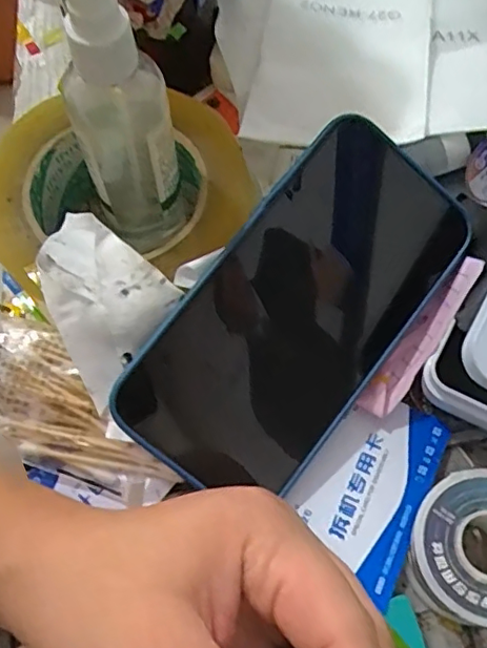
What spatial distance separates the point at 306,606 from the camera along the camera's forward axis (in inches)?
6.37

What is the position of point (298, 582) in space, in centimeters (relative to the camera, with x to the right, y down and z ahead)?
(1.5, 7.3, 16.5)

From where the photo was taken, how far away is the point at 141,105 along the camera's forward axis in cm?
24.3

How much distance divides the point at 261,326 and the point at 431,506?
104mm

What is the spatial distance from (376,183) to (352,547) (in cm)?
16.2

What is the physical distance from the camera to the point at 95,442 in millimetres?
249

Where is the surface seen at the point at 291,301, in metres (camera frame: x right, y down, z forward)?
(0.023, -0.010, 0.279)

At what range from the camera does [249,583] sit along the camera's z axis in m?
0.169

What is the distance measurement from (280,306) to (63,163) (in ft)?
0.420

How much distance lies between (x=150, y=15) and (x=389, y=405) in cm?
21.9

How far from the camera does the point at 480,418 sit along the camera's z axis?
0.232 meters

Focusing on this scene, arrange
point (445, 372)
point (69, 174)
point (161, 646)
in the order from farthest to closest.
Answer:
point (69, 174) → point (445, 372) → point (161, 646)

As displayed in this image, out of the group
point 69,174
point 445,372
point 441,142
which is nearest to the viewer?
point 445,372

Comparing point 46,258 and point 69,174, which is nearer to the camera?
point 46,258

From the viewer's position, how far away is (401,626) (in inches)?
8.85

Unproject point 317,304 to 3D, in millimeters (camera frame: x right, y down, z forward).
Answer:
(36, -9, 289)

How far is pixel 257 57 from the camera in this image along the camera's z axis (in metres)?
0.306

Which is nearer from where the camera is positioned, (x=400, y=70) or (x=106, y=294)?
(x=106, y=294)

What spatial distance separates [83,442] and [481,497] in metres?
0.160

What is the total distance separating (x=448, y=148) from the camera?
274 millimetres

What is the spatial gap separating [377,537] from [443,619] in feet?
0.132

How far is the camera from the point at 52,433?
0.842ft

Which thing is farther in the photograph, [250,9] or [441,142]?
[250,9]
